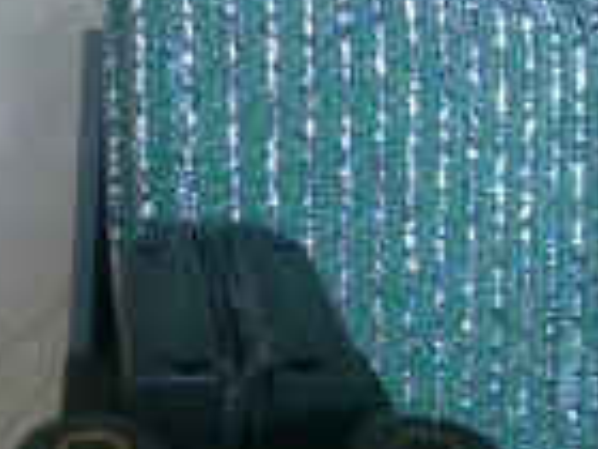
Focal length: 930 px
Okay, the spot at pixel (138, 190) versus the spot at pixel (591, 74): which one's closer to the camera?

The spot at pixel (138, 190)

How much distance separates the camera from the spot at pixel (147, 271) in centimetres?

9.7 cm

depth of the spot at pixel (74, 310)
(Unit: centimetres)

13.7 cm

